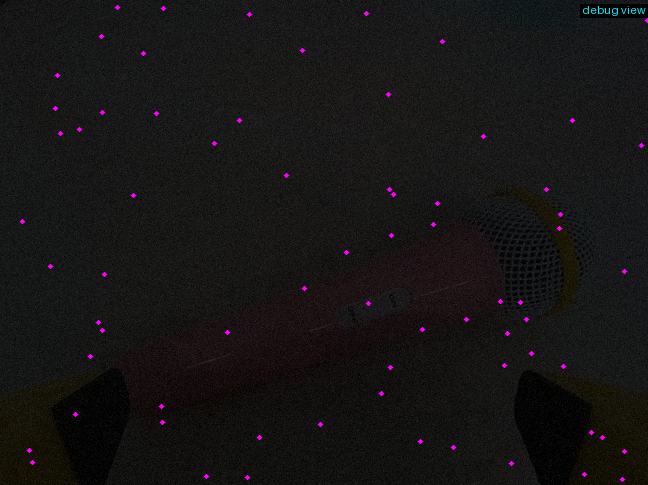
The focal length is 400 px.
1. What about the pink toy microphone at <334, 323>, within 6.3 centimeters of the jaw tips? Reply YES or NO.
YES.
